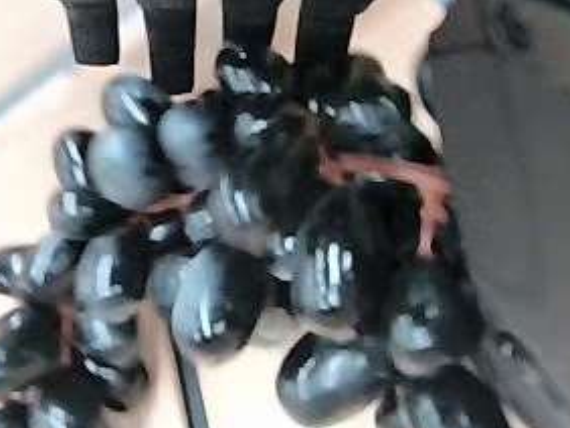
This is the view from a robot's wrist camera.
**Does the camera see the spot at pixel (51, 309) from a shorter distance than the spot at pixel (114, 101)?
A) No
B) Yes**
A

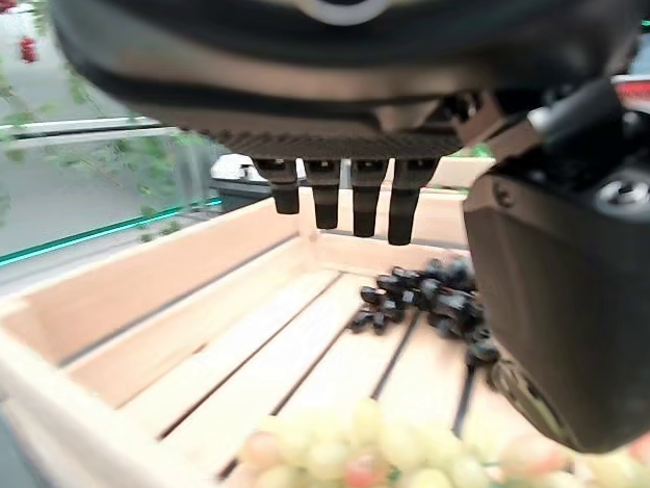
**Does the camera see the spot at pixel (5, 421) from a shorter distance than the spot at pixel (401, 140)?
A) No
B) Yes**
A

